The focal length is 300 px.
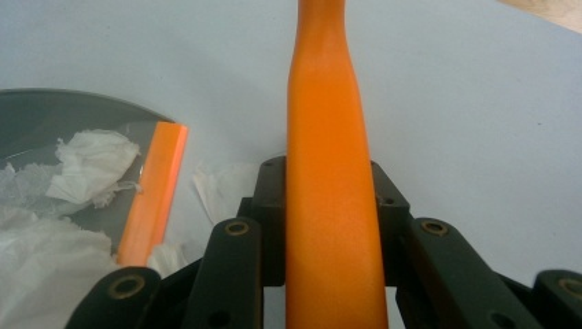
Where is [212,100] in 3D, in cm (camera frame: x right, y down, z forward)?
(-4.9, -3.9, 18.5)

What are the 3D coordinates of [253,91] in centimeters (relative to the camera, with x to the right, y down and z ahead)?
(-2.4, -4.6, 18.9)

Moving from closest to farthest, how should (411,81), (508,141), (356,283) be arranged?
(356,283), (508,141), (411,81)

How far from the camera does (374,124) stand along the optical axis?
175mm

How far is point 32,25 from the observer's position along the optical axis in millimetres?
223

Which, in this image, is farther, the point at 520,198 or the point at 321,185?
the point at 520,198

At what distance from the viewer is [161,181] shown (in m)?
0.156

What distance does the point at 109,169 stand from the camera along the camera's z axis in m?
0.157

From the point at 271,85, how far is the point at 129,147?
9.1 centimetres

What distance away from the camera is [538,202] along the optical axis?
0.150 m

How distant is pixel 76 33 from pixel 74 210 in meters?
0.149

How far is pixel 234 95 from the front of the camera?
0.616ft

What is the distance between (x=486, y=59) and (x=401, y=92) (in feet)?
0.225

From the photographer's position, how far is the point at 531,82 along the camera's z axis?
0.188 metres

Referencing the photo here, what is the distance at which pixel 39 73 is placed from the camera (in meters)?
0.199

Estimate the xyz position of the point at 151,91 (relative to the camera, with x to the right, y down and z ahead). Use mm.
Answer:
(-89, -47, 190)

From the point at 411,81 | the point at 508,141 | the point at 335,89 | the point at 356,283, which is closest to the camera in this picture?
the point at 356,283

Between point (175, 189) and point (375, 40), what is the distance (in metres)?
0.166

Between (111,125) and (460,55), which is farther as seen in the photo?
(460,55)

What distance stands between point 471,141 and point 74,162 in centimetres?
21.8

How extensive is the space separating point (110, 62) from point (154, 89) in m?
0.045

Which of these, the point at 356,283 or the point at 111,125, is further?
the point at 111,125

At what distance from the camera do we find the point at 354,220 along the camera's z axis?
0.073 metres
